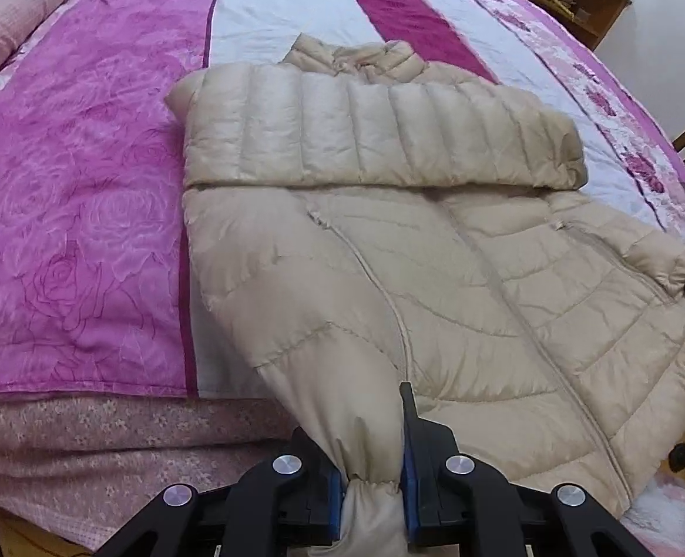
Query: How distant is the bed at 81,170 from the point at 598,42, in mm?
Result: 2529 millimetres.
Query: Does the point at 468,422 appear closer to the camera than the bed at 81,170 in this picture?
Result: Yes.
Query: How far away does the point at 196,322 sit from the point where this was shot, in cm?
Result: 24.8 centimetres.
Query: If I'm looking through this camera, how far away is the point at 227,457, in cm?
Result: 22.8 centimetres.
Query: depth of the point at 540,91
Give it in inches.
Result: 20.9 inches.
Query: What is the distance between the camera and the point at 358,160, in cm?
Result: 25.5 centimetres.
